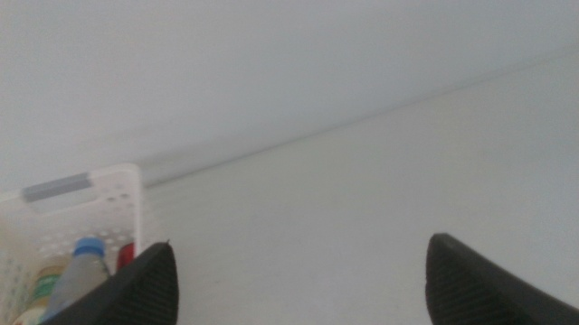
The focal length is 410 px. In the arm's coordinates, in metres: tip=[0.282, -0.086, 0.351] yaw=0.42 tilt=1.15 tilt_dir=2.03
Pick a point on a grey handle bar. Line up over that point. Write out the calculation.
Grey handle bar: at (55, 188)
Where the gripper would land: below the image
Error right in the image ≈ -0.280 m
Error up in the image ≈ 0.238 m
Image right, in the arm's axes = (cos(yaw), sin(yaw)) = (cos(0.42), sin(0.42)) = (0.913, 0.408)
Image up, in the arm's axes = (-sin(yaw), cos(yaw)) = (-0.408, 0.913)
Move = error right × image right + error up × image up = -0.280 × (0.913, 0.408) + 0.238 × (-0.408, 0.913) = (-0.353, 0.103) m
Goal = tip + move = (0.282, -0.086) + (-0.353, 0.103) = (-0.071, 0.017) m
Length of the move = √((-0.353)² + 0.103²) = 0.368 m
Lined up to begin with (within 0.02 m)? 0.368 ≥ 0.02, so no
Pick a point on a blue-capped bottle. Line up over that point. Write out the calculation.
Blue-capped bottle: at (83, 264)
Where the gripper would land: below the image
Error right in the image ≈ -0.255 m
Error up in the image ≈ 0.174 m
Image right, in the arm's axes = (cos(yaw), sin(yaw)) = (cos(0.42), sin(0.42)) = (0.913, 0.408)
Image up, in the arm's axes = (-sin(yaw), cos(yaw)) = (-0.408, 0.913)
Move = error right × image right + error up × image up = -0.255 × (0.913, 0.408) + 0.174 × (-0.408, 0.913) = (-0.304, 0.055) m
Goal = tip + move = (0.282, -0.086) + (-0.304, 0.055) = (-0.022, -0.031) m
Length of the move = √((-0.304)² + 0.055²) = 0.309 m
Lined up to begin with (within 0.02 m)? 0.309 ≥ 0.02, so no
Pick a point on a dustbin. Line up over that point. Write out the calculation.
Dustbin: at (118, 195)
Where the gripper would land: below the image
Error right in the image ≈ -0.226 m
Error up in the image ≈ 0.248 m
Image right, in the arm's axes = (cos(yaw), sin(yaw)) = (cos(0.42), sin(0.42)) = (0.913, 0.408)
Image up, in the arm's axes = (-sin(yaw), cos(yaw)) = (-0.408, 0.913)
Move = error right × image right + error up × image up = -0.226 × (0.913, 0.408) + 0.248 × (-0.408, 0.913) = (-0.308, 0.134) m
Goal = tip + move = (0.282, -0.086) + (-0.308, 0.134) = (-0.026, 0.048) m
Length of the move = √((-0.308)² + 0.134²) = 0.336 m
Lined up to begin with (within 0.02 m)? 0.336 ≥ 0.02, so no
